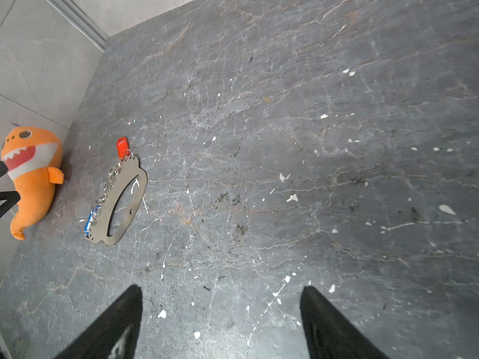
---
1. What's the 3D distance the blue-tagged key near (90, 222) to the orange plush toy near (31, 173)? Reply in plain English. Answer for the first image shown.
Straight-line distance, the blue-tagged key near (90, 222) to the orange plush toy near (31, 173): 7.7 inches.
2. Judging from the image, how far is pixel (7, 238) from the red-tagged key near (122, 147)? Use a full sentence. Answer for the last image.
The distance separating pixel (7, 238) and the red-tagged key near (122, 147) is roughly 17.9 inches.
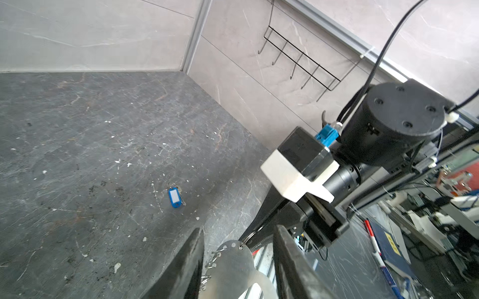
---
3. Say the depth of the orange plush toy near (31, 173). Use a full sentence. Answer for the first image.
The camera sees the orange plush toy near (31, 173) at a depth of 15.3 inches.
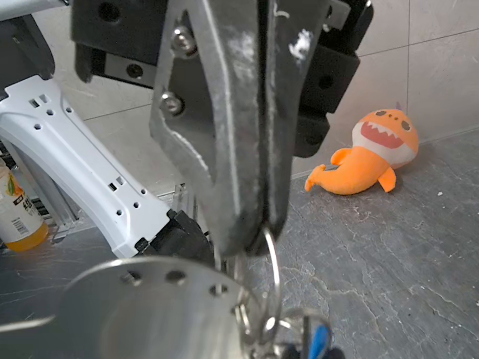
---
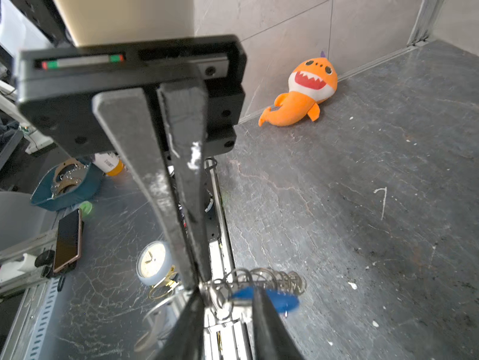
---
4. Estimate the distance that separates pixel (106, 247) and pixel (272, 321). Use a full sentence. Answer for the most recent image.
Pixel (106, 247) and pixel (272, 321) sit about 23.4 inches from each other.
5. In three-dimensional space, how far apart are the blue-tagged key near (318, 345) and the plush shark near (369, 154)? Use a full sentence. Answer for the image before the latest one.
The real-world distance between the blue-tagged key near (318, 345) and the plush shark near (369, 154) is approximately 22.2 inches.
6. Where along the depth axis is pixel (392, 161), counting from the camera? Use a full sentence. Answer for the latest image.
The camera sees pixel (392, 161) at a depth of 17.5 inches.
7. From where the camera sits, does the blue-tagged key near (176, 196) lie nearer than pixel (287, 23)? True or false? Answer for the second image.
True
